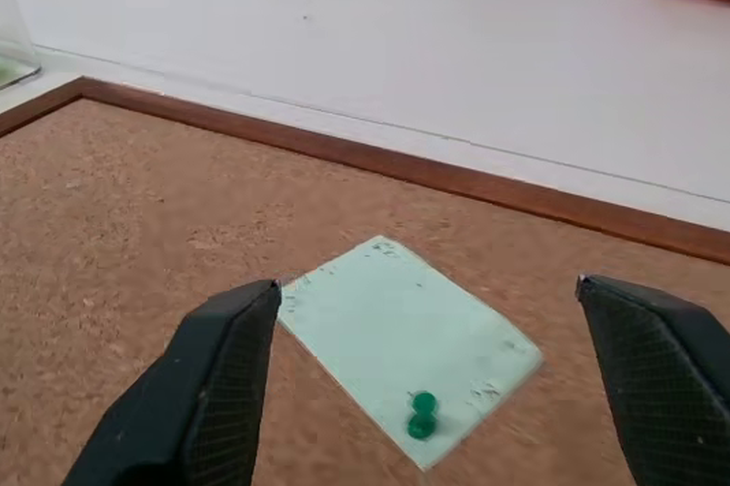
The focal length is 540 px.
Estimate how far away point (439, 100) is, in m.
0.313
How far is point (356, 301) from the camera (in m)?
0.179
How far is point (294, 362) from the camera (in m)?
0.160
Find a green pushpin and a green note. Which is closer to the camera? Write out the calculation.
Green pushpin: at (423, 415), depth ≈ 14.4 cm
Green note: at (397, 321), depth ≈ 17.2 cm
Depths: 14.4 < 17.2
Closer to the camera: green pushpin
